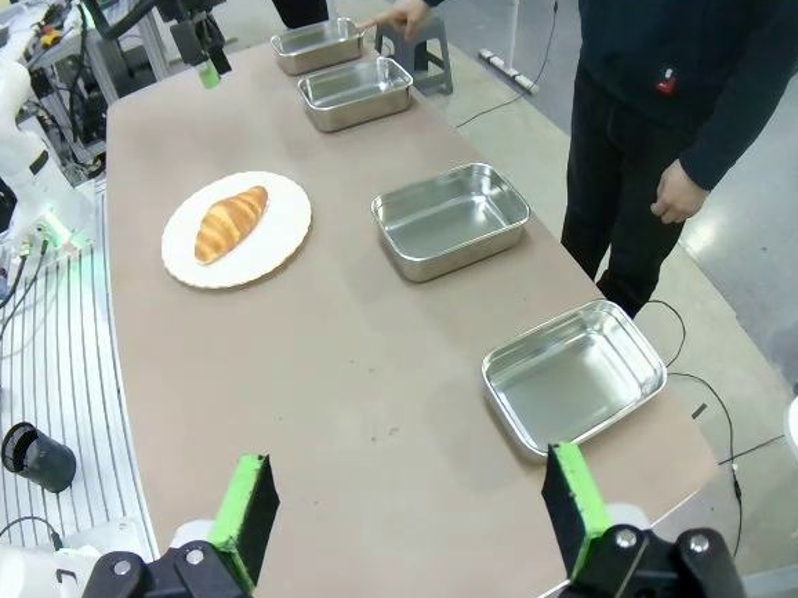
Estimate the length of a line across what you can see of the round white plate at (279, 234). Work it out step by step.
Real size ≈ 22.4 cm
Edges: (163, 259), (308, 201)
Apparent size = √((308 - 163)² + (259 - 201)²) = 156 px
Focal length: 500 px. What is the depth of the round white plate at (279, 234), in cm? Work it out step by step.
Depth = focal length × real size / apparent size = 500 × 22.4 / 156 = 71.8 cm
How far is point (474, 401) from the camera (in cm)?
52.5
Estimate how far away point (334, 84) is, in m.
0.851
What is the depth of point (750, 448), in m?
1.261
